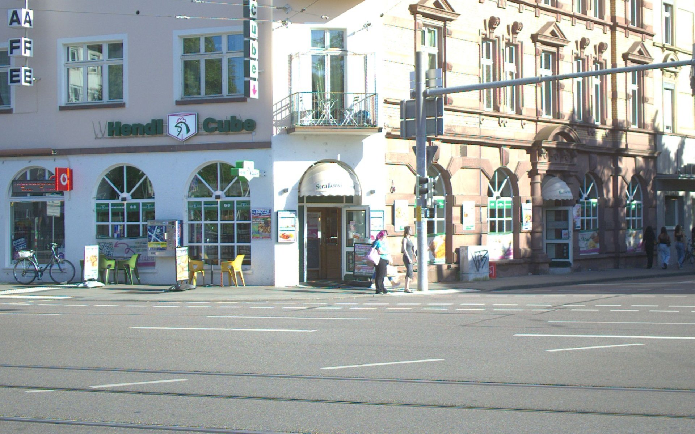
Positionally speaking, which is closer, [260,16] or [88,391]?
[88,391]

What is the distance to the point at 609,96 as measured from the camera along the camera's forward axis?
45.6 meters

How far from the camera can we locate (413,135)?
110ft

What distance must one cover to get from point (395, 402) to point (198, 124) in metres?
24.9

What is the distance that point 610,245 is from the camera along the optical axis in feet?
150

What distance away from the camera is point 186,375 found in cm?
1214

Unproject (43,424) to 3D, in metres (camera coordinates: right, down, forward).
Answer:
(-2.27, 1.58, 9.35)

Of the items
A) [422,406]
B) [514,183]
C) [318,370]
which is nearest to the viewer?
[422,406]

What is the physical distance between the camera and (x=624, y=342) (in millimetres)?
15104

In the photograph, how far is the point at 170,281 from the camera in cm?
3495

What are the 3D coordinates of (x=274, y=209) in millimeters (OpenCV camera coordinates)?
(-1912, -79, 33736)

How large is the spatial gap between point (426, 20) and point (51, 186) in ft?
39.4

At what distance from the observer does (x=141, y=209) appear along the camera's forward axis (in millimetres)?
35502

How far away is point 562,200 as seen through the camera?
142 ft

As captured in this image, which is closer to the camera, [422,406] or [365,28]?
[422,406]

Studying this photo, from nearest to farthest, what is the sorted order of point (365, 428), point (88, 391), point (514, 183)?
1. point (365, 428)
2. point (88, 391)
3. point (514, 183)

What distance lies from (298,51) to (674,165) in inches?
828

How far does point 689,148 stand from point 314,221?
71.3 ft

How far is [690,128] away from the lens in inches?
1979

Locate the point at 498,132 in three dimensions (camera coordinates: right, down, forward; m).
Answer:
(4.84, -2.51, 39.14)

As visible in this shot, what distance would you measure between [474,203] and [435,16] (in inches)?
225

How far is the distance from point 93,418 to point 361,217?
25.0 metres

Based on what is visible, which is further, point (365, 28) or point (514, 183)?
point (514, 183)
